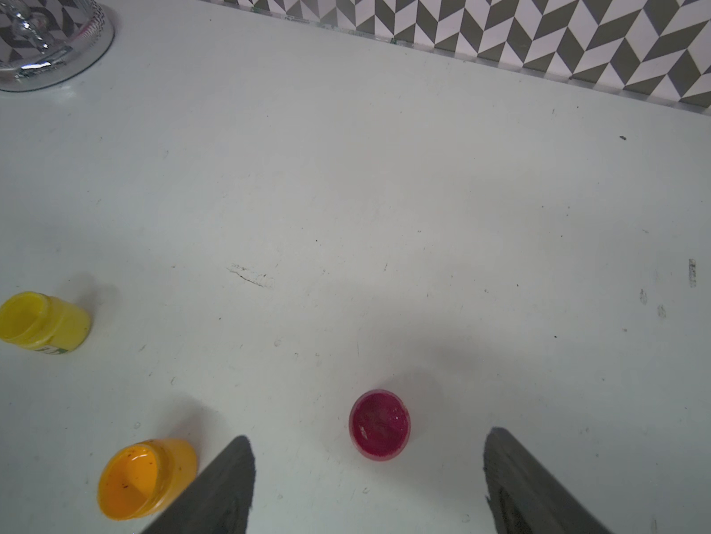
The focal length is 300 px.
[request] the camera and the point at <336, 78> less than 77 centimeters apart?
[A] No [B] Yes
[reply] B
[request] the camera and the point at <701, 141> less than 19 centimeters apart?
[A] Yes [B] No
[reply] B
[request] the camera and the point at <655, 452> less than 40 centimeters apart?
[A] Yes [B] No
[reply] A
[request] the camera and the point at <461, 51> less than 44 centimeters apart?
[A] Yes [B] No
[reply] A
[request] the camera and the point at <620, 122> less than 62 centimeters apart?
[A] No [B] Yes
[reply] B
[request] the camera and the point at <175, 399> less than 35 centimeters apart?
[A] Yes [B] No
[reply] A
